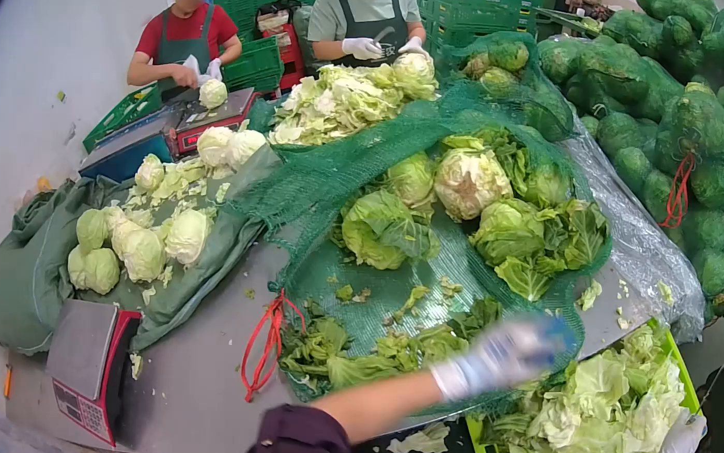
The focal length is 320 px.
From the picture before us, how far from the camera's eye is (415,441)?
496 mm

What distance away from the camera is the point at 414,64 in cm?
98.0

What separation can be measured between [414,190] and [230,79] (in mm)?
1896

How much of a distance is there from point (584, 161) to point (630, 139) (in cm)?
18.6

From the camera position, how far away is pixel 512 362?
34.7 centimetres

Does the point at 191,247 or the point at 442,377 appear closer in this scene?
the point at 442,377

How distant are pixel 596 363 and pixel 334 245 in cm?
59.8

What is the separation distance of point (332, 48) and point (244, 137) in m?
0.55

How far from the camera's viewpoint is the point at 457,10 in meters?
2.04

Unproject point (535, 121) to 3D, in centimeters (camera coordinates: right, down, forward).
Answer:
(55.1, -35.5, 88.6)

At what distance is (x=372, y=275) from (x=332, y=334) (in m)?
0.15

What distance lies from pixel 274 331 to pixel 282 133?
68.5cm

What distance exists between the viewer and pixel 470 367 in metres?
0.36

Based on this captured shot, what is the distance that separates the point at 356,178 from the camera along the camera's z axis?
2.132ft

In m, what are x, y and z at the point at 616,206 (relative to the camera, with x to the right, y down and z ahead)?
(0.723, -0.068, 0.695)

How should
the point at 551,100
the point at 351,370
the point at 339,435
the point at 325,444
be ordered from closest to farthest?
the point at 325,444
the point at 339,435
the point at 351,370
the point at 551,100

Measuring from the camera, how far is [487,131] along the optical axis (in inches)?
27.84

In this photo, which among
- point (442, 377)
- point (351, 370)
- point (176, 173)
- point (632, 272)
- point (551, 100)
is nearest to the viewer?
point (442, 377)

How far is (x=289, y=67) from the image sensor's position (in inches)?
109.86

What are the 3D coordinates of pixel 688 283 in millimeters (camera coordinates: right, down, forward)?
(816, 139, 470)

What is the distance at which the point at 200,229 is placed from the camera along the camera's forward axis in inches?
26.62

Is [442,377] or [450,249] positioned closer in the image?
[442,377]

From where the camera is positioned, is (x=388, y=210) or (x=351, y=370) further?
(x=388, y=210)
